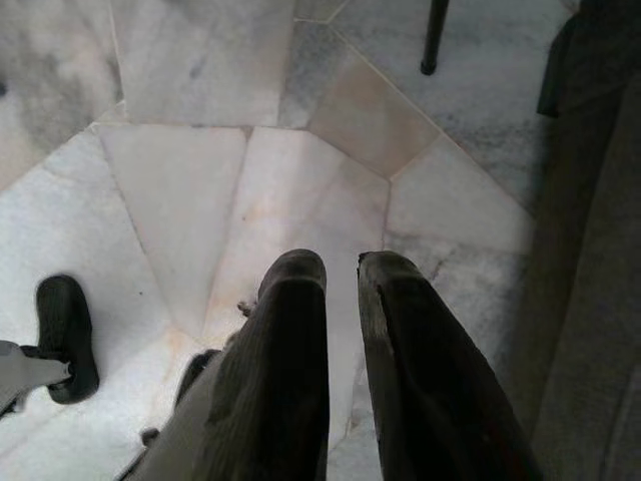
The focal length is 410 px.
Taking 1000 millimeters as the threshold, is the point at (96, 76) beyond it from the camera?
nope
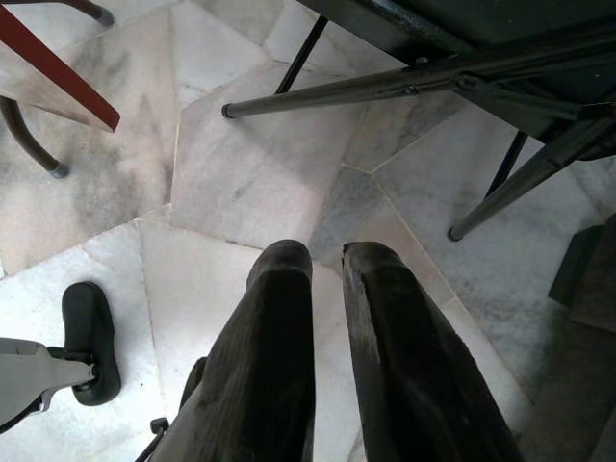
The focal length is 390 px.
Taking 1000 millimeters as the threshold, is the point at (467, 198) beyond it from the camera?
nope
